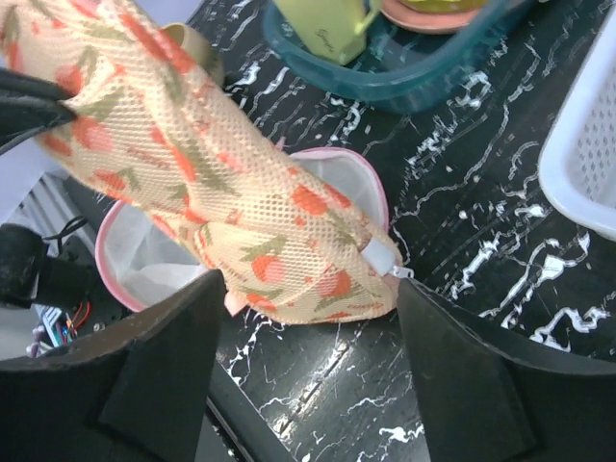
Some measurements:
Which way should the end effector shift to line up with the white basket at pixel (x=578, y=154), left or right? right
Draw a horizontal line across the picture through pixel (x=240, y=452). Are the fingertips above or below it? above
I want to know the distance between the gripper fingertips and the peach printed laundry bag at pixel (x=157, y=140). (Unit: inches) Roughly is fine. 4 in
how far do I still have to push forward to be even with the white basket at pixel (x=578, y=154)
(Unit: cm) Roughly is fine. 10 cm
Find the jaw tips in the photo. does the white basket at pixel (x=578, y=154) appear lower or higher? higher
